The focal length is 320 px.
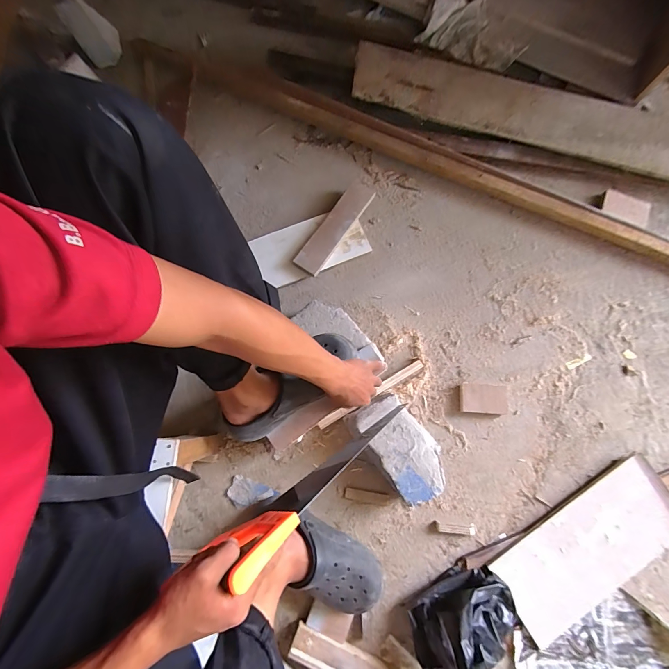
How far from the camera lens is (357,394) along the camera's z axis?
0.54 m

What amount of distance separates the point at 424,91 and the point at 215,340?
2.907 feet

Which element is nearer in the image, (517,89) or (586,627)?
(586,627)

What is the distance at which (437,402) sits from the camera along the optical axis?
0.72m

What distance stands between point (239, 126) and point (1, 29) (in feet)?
2.24

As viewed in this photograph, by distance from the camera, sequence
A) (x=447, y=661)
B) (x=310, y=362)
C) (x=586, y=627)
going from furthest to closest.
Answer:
(x=586, y=627) > (x=447, y=661) > (x=310, y=362)

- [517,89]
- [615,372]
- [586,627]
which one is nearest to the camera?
[586,627]

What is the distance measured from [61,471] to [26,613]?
0.414 ft

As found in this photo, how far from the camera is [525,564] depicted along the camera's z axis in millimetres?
629

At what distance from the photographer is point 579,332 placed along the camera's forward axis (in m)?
0.76

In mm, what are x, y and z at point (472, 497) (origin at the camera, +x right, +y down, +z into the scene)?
(290, 344, 679)

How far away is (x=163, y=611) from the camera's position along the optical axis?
30.0cm

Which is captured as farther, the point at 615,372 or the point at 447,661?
the point at 615,372

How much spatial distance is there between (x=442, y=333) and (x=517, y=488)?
36.2cm

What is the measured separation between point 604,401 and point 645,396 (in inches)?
3.86

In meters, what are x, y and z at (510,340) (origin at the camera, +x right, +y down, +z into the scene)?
(0.408, 0.013, 0.751)

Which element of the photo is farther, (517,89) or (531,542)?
(517,89)

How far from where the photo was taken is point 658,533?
653mm

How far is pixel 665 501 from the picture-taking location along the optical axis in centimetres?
65.9

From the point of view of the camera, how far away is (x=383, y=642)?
61.9 cm

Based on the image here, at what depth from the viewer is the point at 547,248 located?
0.80 meters

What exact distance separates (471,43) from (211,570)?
131.6 centimetres

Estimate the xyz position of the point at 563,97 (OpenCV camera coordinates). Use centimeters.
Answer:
(57.5, -59.5, 82.4)
